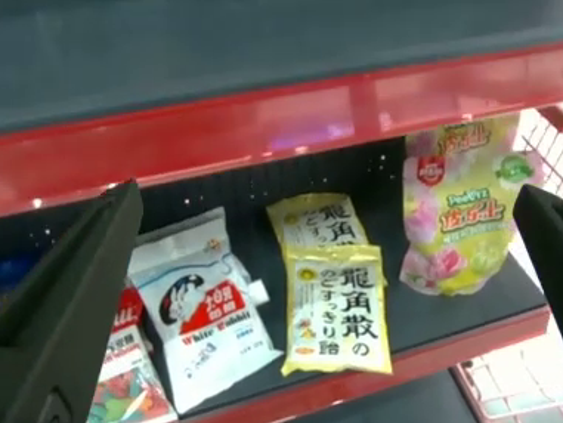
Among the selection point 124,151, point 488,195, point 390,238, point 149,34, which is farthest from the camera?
point 390,238

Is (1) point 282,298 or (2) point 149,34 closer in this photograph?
(2) point 149,34

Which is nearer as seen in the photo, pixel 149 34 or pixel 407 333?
pixel 149 34

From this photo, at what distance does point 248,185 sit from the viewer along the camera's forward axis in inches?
28.41

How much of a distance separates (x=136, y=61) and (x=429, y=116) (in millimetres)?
179

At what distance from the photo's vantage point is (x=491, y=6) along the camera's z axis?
327 mm

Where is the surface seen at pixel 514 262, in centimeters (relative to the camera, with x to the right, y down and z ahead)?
(33.9, 7.5, 69.3)

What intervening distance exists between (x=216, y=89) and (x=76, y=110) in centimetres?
7.4

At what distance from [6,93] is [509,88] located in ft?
0.974

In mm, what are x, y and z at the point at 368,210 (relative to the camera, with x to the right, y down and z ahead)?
(136, 0, 757)

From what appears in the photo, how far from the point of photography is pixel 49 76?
0.283 meters

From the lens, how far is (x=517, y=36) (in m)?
0.301

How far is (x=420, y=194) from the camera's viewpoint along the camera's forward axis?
572 mm

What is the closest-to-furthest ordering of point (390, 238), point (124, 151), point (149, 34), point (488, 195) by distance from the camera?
point (124, 151)
point (149, 34)
point (488, 195)
point (390, 238)

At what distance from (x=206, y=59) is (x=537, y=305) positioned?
22.46 inches

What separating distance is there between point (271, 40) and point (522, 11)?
0.172 metres

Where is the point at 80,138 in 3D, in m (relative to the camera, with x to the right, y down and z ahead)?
(-0.104, -0.038, 0.254)

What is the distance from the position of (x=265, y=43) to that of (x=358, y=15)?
7.0cm

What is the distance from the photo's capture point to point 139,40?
1.024 ft

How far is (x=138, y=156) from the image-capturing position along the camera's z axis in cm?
26.3

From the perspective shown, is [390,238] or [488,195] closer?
[488,195]

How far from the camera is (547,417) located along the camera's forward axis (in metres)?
0.994

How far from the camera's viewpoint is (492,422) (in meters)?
0.895
